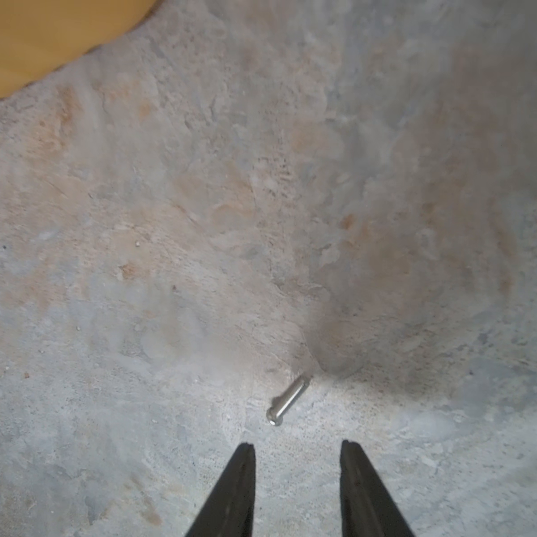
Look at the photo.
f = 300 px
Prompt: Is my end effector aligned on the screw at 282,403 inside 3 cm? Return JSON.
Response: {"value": true}

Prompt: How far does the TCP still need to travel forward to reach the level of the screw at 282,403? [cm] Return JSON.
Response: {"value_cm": 3.1}

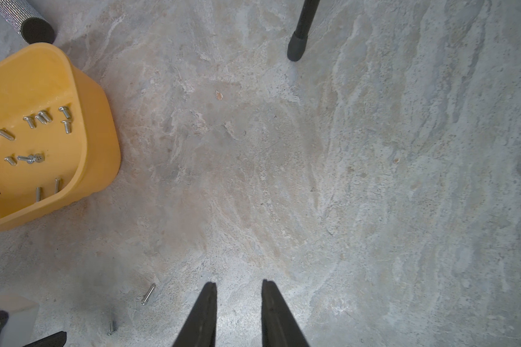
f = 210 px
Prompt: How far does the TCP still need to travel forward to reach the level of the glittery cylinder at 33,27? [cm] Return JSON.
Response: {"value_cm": 27.6}

